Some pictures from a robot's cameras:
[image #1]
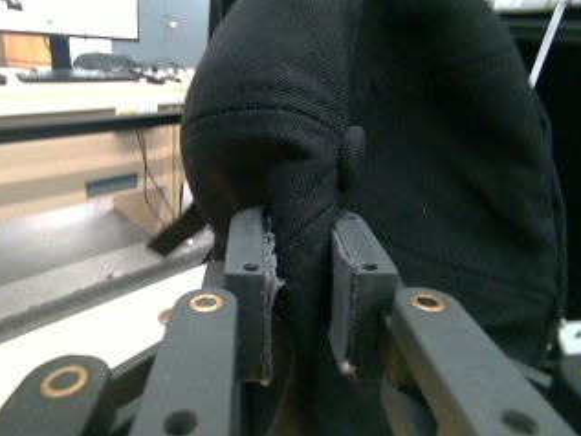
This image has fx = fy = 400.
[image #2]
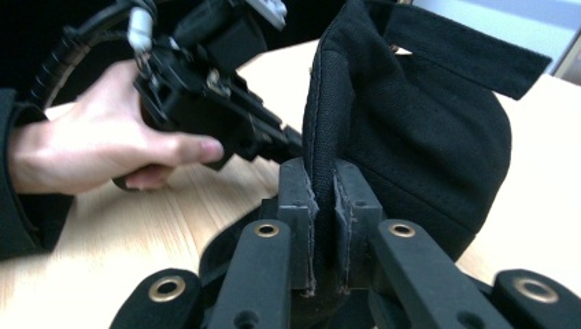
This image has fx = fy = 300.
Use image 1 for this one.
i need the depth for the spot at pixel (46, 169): 1.3m.
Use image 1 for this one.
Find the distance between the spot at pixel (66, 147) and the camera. 1.3m.
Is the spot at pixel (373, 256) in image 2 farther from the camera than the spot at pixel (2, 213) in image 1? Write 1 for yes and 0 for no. 0
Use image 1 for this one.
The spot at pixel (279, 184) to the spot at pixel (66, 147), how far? 1.4m.
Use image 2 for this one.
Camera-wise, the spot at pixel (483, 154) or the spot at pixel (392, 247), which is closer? The spot at pixel (392, 247).
